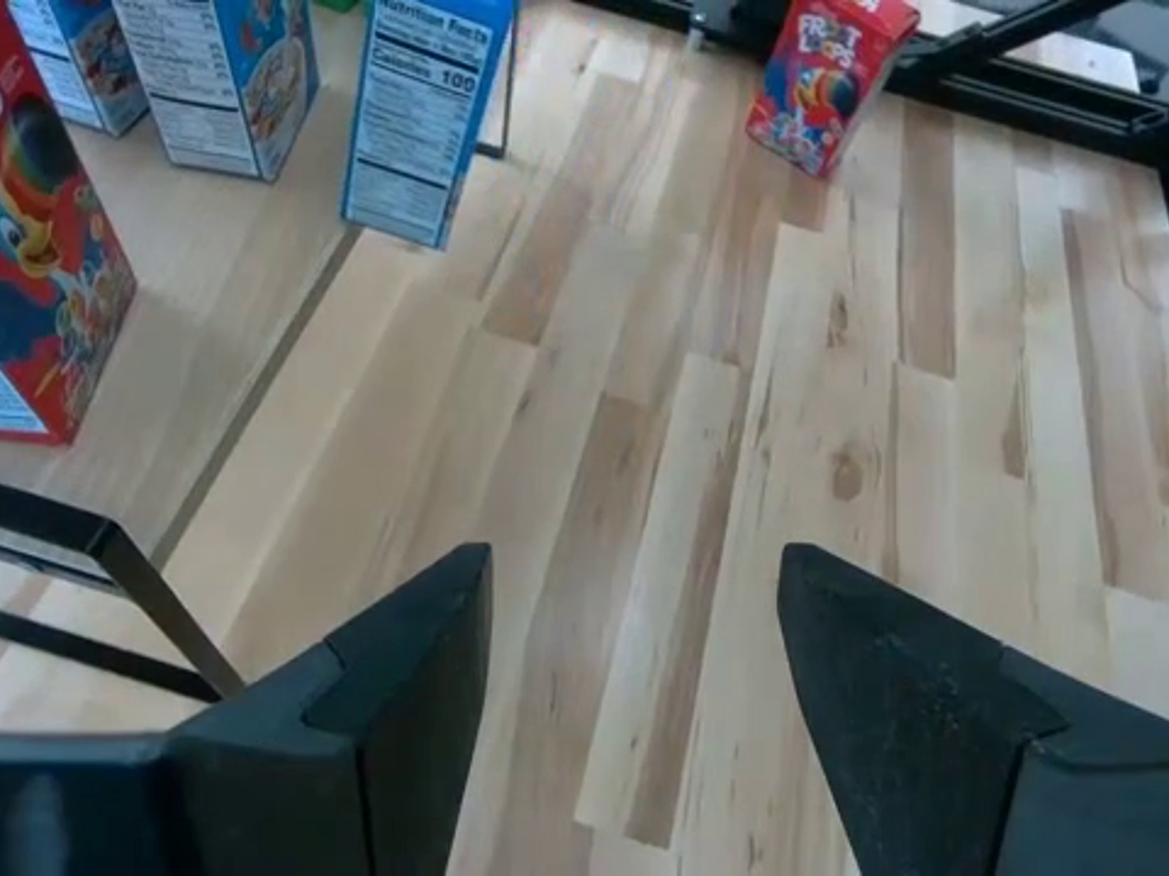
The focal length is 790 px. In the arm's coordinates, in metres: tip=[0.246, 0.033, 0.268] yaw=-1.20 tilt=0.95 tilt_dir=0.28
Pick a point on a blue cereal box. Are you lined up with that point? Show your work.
Blue cereal box: pixel (432, 40)
Where the gripper would land if lowered vertically: (524, 849)
Offset right in the picture ≈ -0.051 m
Offset up in the picture ≈ 0.197 m
Picture right, in the arm's axes = (cos(yaw), sin(yaw)) = (cos(-1.20), sin(-1.20)) = (0.362, -0.932)
Picture up, in the arm's axes = (-sin(yaw), cos(yaw)) = (0.932, 0.362)
Move = offset right * picture right + offset up * picture up = -0.051 * (0.362, -0.932) + 0.197 * (0.932, 0.362) = (0.165, 0.119) m
Goal = tip + move = (0.246, 0.033) + (0.165, 0.119) = (0.411, 0.152) m
Length of the move = sqrt(0.165^2 + 0.119^2) = 0.203 m
Lined up (within 0.02 m)? 0.203 >= 0.02, so no
